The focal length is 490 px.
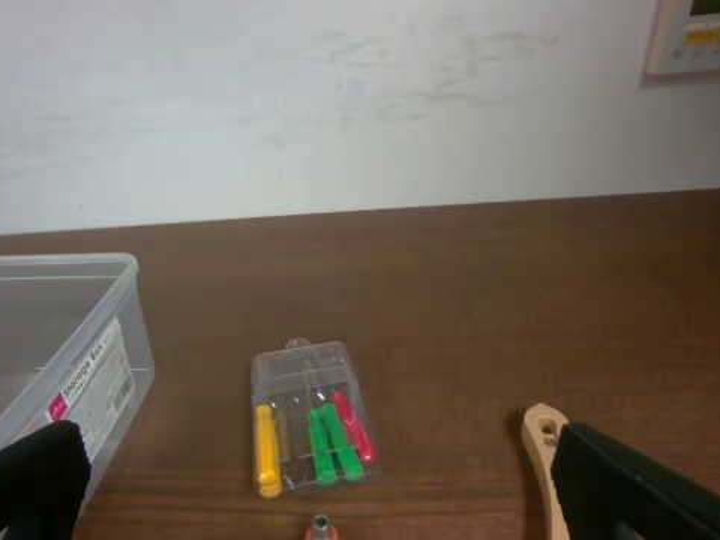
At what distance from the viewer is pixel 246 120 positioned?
0.554 meters

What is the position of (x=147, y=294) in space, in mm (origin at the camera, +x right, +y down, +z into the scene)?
(-210, 25, 465)

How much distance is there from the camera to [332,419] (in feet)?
0.999

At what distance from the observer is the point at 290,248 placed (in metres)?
0.541

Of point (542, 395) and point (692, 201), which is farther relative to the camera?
point (692, 201)

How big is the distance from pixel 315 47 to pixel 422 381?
0.370m

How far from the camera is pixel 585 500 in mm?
88

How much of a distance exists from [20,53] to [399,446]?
568 mm

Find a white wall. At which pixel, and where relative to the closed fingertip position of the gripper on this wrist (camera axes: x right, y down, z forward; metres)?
(294, 105), offset (-0.066, -0.221, 0.453)

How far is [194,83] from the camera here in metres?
0.529

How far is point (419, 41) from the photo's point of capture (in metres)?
0.520

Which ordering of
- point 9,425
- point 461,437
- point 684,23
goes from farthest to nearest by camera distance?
1. point 684,23
2. point 461,437
3. point 9,425

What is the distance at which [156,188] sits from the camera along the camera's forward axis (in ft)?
1.938

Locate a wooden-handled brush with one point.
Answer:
(546, 452)

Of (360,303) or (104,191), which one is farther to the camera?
(104,191)

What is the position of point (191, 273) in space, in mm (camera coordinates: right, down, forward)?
(-178, 4, 499)

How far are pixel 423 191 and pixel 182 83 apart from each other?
30.9 centimetres

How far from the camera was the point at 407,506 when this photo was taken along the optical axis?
0.267m

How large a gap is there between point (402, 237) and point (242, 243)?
0.601 feet
